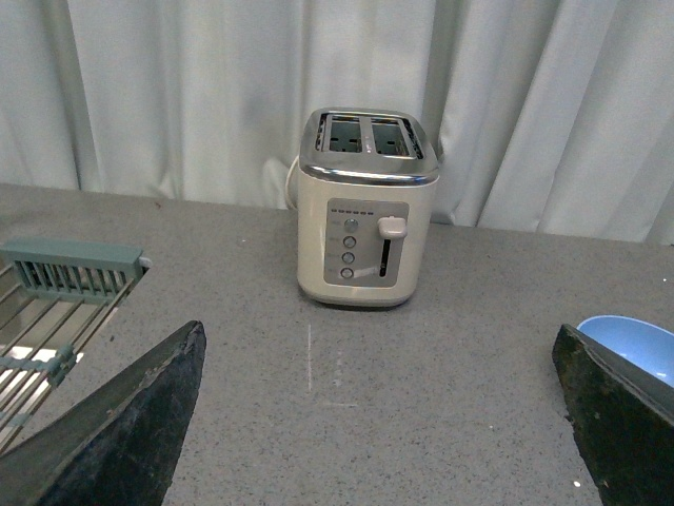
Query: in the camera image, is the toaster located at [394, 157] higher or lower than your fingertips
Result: Higher
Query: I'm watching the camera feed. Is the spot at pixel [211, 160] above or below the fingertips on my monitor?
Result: Above
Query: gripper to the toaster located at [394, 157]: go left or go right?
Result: Right
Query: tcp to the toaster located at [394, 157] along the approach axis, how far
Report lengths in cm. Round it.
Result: 36 cm
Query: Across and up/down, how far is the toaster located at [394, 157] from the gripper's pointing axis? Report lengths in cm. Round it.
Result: Right 5 cm and down 6 cm
